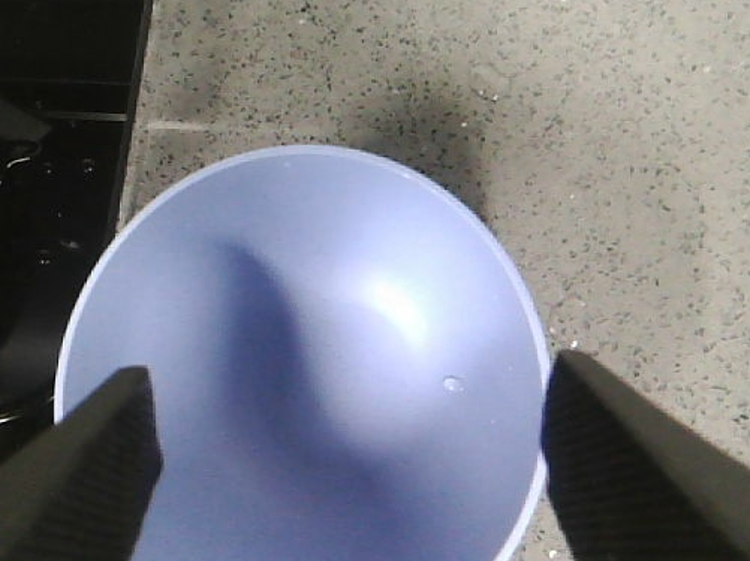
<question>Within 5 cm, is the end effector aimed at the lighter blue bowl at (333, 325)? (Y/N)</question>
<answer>N</answer>
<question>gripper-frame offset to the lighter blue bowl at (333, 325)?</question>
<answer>0.6 cm to the left, 6.8 cm down, 14.9 cm forward</answer>
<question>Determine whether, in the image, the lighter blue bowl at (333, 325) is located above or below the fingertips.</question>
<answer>above</answer>
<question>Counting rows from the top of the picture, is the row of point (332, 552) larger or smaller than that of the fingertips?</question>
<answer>larger</answer>
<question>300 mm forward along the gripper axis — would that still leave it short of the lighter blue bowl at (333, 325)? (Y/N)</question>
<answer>N</answer>
